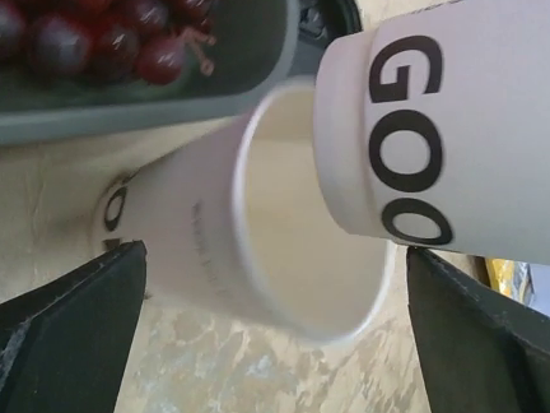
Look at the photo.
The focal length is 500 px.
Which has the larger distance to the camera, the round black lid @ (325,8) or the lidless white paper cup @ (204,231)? The round black lid.
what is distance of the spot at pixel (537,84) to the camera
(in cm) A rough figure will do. About 9 centimeters.
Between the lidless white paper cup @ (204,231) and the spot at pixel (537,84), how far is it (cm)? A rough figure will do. About 10 centimeters.
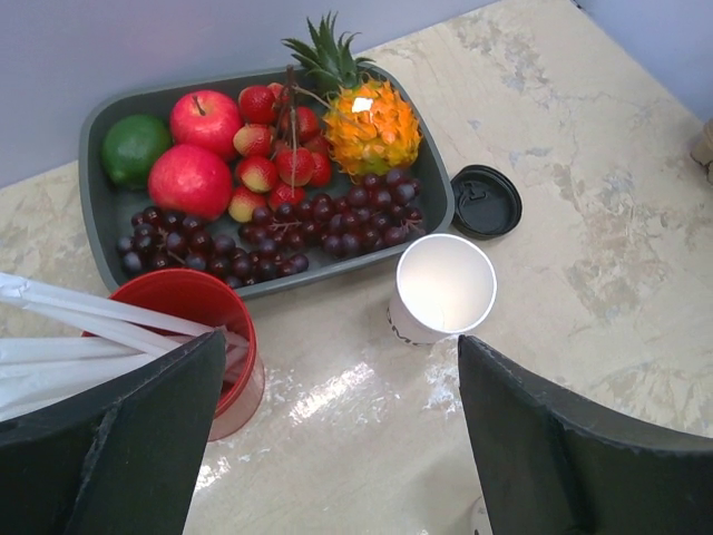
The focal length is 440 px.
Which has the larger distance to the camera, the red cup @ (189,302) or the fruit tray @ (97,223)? The fruit tray.
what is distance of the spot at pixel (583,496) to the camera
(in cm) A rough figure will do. About 7 centimeters.
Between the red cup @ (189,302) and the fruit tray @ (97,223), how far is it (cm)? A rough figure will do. About 15 centimeters.
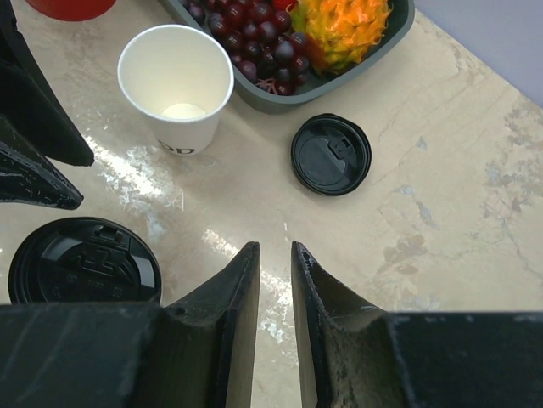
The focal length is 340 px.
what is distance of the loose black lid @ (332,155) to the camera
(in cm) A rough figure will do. About 38 centimeters.
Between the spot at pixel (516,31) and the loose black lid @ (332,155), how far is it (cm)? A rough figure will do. About 31 centimeters.
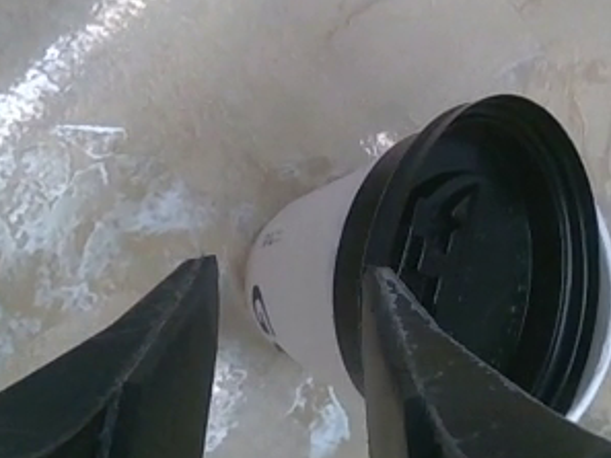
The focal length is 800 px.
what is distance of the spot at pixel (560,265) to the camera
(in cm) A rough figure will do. About 22 centimeters.
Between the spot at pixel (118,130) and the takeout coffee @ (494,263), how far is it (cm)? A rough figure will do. About 14 centimeters.
